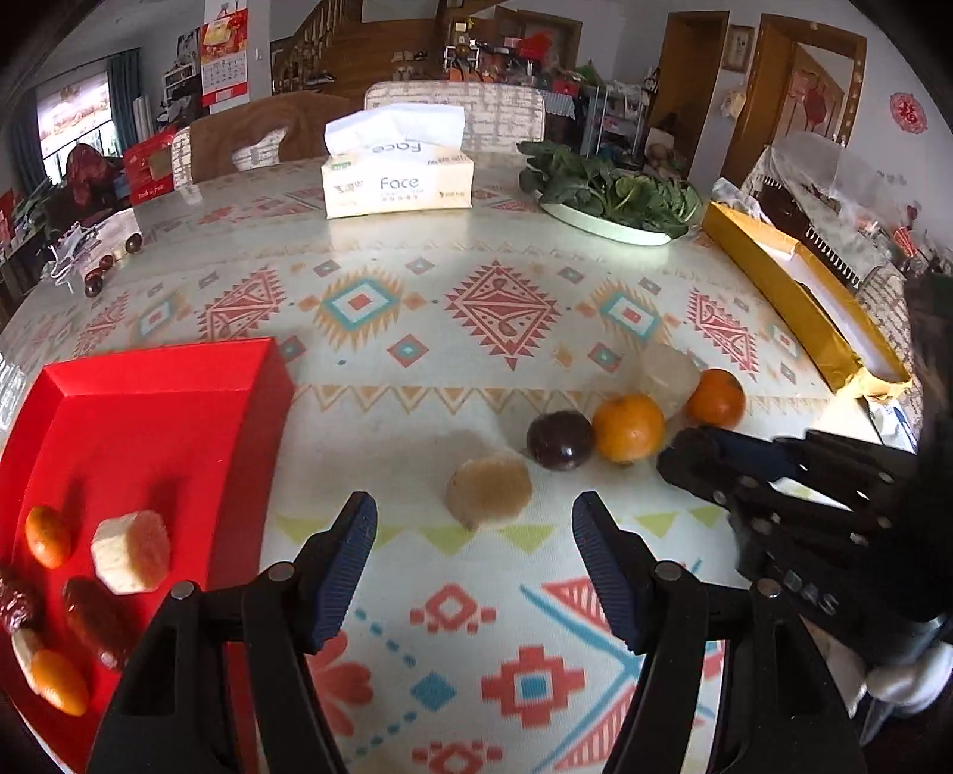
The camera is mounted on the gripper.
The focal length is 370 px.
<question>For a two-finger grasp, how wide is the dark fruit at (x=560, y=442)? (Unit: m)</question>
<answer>Approximately 0.029 m.</answer>
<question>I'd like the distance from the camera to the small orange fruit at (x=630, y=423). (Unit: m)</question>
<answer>About 0.145 m.</answer>
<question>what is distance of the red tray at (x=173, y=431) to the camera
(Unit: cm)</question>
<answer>Close to 14.7 cm.</answer>
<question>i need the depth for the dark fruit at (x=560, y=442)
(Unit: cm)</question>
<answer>It's 14.6 cm away.</answer>
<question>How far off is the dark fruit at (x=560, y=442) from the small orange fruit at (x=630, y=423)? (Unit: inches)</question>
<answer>Straight line: 1.2 in.</answer>
